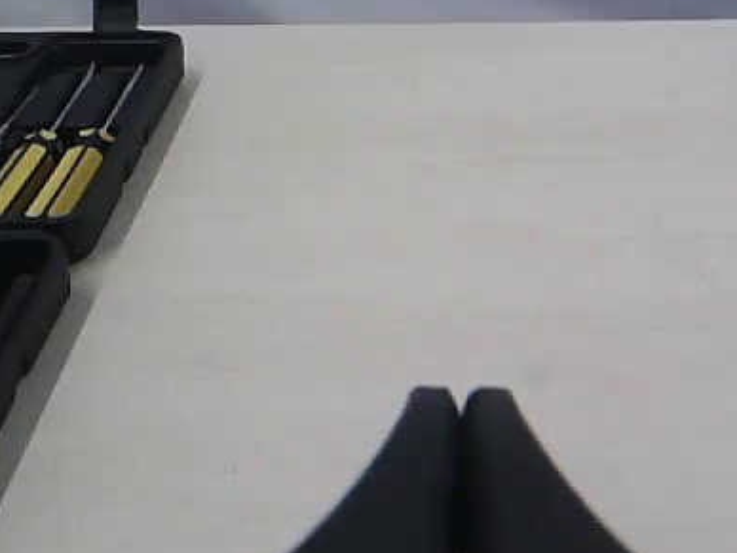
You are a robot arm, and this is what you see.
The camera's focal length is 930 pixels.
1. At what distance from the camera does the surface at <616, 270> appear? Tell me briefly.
About 41.4 cm from the camera.
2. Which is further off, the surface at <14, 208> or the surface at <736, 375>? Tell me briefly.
I think the surface at <14, 208>.
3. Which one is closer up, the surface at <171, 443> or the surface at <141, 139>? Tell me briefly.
The surface at <171, 443> is nearer the lens.
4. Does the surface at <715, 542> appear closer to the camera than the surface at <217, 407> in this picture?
yes
